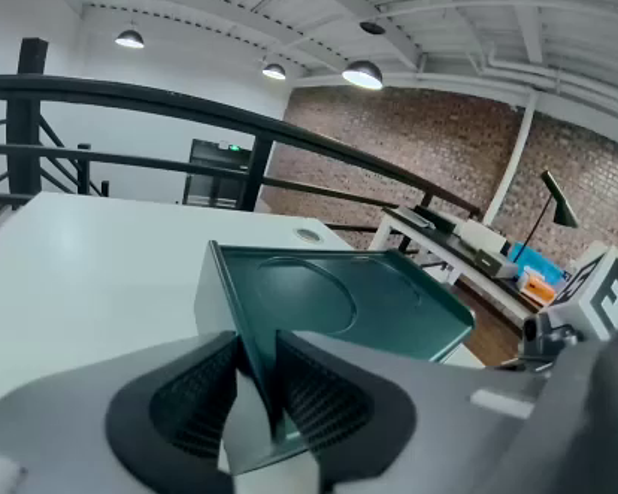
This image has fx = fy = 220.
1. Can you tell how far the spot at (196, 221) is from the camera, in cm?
35 centimeters
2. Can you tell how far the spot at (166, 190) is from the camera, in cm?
395 centimeters
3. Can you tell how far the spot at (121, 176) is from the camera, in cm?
330 centimeters
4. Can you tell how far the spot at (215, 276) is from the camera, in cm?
14 centimeters
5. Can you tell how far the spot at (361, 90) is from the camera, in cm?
393 centimeters
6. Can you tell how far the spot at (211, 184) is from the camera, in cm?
381 centimeters
